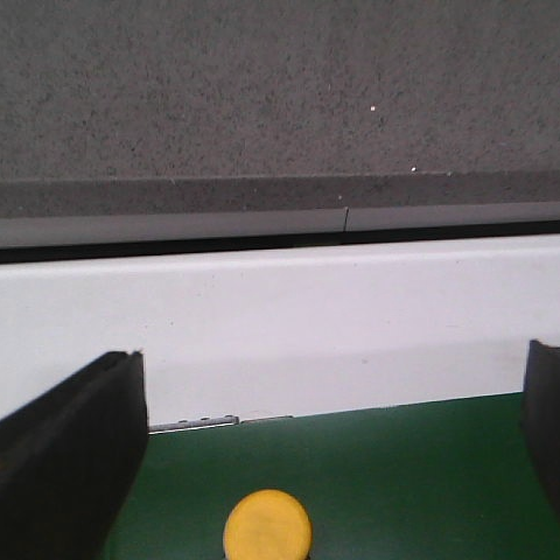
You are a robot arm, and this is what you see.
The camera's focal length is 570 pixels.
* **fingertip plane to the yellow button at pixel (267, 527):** 5 inches
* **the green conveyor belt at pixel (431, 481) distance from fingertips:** 10 inches
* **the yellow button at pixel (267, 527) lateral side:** Left
